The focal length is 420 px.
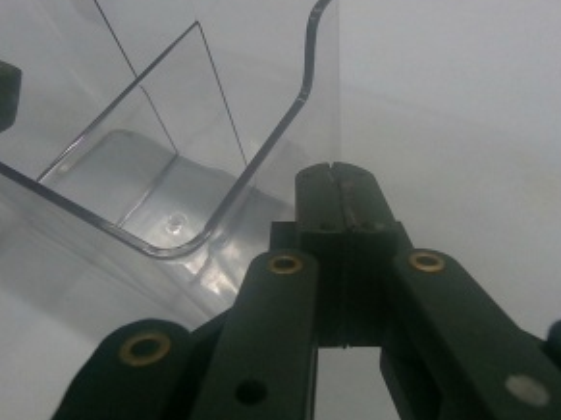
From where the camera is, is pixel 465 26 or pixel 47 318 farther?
pixel 465 26

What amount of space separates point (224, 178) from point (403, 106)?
3.52 inches

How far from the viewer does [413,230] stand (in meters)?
0.16

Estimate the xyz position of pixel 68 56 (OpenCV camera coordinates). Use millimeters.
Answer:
(-69, -50, 137)

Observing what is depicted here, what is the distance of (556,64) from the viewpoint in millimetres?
196

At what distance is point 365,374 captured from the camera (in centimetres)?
13.7

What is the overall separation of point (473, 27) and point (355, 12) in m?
0.06

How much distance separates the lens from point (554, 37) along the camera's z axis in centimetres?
20.5

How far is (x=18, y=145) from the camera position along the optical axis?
5.91 inches

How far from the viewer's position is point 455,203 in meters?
0.16

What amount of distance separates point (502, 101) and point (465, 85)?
0.060 feet

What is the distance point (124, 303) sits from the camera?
0.526 ft

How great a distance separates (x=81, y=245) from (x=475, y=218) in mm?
159

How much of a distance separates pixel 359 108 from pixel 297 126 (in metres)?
0.12

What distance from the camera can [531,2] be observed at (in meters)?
0.22

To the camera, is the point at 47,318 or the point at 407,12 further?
the point at 407,12

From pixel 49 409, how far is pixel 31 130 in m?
0.10

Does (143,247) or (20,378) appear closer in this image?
(143,247)

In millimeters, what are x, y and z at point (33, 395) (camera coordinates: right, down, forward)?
(-84, 64, 147)

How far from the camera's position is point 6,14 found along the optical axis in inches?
4.40

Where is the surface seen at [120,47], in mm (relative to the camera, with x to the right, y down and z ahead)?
(-55, -56, 145)

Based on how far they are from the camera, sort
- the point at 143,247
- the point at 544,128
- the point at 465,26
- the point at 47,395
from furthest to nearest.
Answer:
the point at 465,26, the point at 544,128, the point at 47,395, the point at 143,247

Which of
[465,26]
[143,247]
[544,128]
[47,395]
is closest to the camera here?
[143,247]
